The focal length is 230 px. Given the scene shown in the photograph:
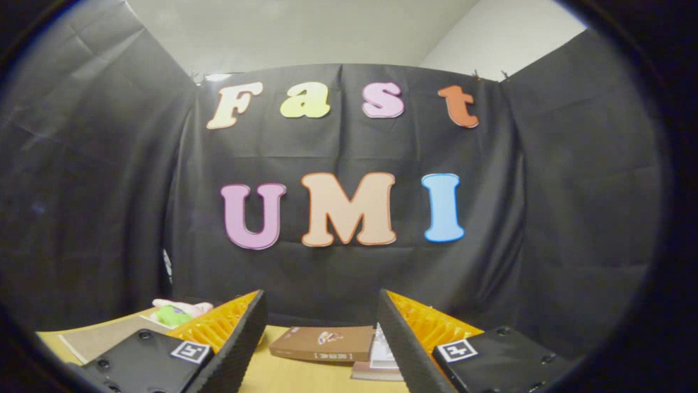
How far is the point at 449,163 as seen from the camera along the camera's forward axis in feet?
3.01

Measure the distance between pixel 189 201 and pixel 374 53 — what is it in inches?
104.70

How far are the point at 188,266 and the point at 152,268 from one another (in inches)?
7.60

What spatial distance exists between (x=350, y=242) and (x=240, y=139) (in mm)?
753

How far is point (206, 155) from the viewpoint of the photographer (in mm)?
993

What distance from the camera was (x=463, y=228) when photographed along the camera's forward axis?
2.808ft

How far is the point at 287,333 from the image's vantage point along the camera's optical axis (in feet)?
1.85

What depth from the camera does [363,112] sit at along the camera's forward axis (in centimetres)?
99.2

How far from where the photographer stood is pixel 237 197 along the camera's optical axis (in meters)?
0.95

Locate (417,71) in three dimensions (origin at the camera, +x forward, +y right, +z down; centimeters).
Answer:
(101.8, 37.2, -75.1)

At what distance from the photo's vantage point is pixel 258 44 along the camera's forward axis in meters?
1.89

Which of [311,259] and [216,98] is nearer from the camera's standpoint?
[311,259]

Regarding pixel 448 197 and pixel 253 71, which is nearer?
pixel 448 197

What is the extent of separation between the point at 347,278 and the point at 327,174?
48.5 cm

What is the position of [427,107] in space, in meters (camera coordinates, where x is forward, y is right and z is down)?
(0.974, 0.376, -0.477)

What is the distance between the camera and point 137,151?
66.2cm

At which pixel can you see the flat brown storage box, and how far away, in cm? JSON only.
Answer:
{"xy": [323, 343], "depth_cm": 48.8}

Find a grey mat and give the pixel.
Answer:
(105, 339)

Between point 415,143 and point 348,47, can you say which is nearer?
point 415,143
